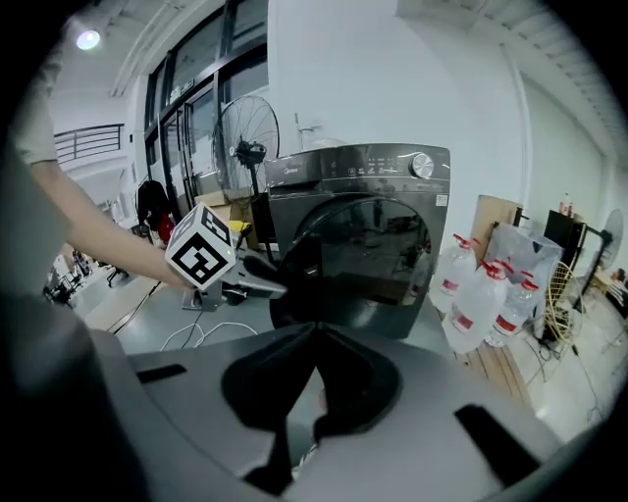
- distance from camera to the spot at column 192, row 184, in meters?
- Around 1.837 meters.
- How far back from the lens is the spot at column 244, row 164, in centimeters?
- Maybe 95.7 centimeters.
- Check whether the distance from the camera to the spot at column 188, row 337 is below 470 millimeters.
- No
